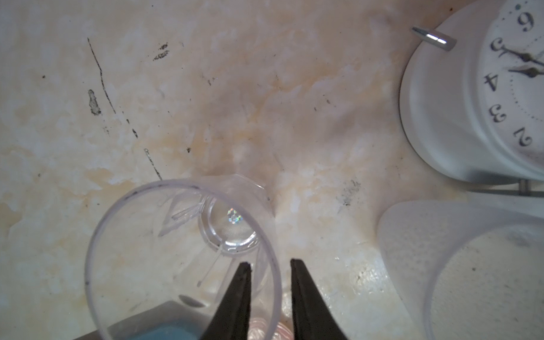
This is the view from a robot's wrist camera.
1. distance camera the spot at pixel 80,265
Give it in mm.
189 millimeters.
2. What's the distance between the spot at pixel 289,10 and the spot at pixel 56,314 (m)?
0.341 meters.
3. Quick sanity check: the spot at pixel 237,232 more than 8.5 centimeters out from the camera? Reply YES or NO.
YES.
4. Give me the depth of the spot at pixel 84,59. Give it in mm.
175 millimeters.
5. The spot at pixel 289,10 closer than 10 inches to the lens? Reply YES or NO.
YES.
